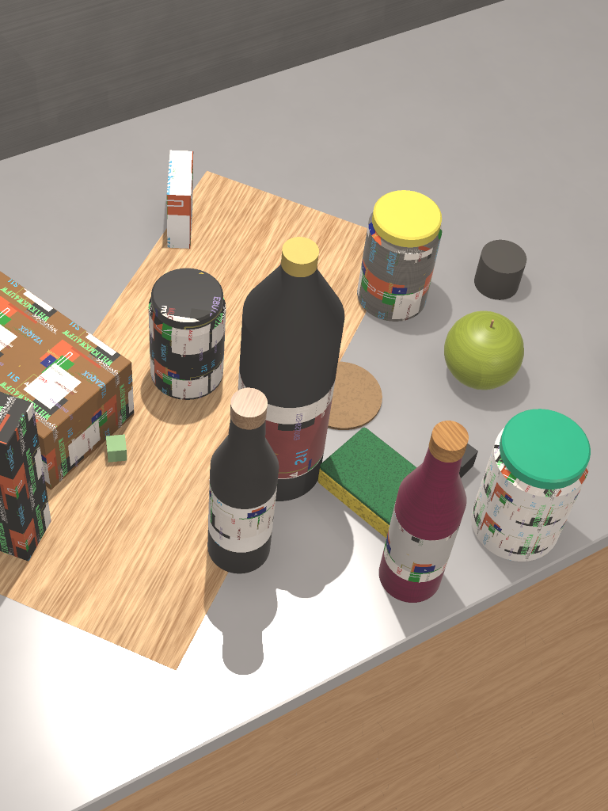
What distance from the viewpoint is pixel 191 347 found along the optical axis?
1.260 metres

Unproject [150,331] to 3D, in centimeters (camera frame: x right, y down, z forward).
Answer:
(-15.2, -7.3, 128.1)

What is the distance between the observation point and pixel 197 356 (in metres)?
1.274

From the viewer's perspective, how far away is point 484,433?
1339mm

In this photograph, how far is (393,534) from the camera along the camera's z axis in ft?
3.787

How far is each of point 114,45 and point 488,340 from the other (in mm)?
594

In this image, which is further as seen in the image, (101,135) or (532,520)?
(101,135)

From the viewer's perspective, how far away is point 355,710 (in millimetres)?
2068

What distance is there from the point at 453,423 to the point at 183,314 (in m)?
0.315

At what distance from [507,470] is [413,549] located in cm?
11.1

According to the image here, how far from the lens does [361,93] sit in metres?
1.642

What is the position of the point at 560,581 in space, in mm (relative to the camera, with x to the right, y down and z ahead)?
(444, 305, 2238)

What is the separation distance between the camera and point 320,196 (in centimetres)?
152.7

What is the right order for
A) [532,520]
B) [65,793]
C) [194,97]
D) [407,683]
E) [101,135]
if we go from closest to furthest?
[65,793]
[532,520]
[101,135]
[194,97]
[407,683]

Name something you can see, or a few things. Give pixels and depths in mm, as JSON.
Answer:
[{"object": "jar", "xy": [530, 485], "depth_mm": 1148}]

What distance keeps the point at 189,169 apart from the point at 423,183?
302 mm

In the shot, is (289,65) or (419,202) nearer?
(419,202)

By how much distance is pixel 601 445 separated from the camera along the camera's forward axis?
1.342m
